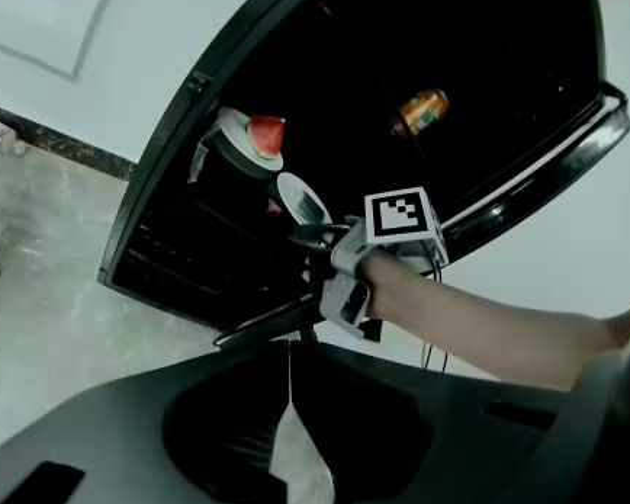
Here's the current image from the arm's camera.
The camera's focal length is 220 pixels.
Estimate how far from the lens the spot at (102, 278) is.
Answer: about 35.5 cm
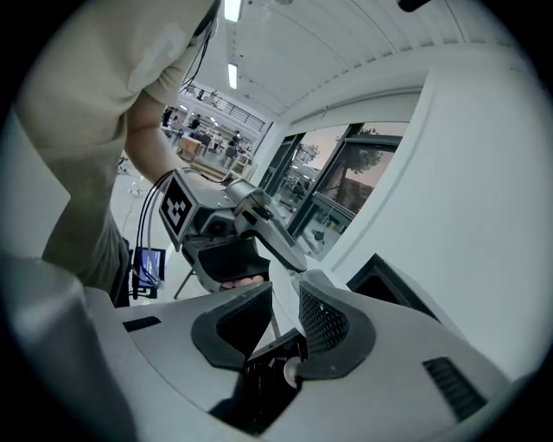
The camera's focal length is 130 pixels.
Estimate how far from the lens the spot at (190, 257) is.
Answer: about 12.0 cm
